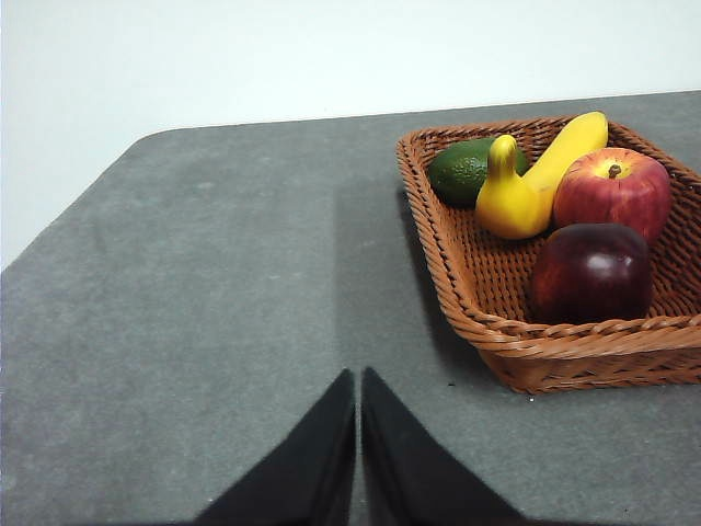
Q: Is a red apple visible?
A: Yes
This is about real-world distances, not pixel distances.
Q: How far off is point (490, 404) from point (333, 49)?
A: About 0.543 metres
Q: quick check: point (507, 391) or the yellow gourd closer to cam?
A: Point (507, 391)
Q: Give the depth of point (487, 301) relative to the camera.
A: About 0.319 metres
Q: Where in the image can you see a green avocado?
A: (466, 170)
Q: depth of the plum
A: About 0.252 metres
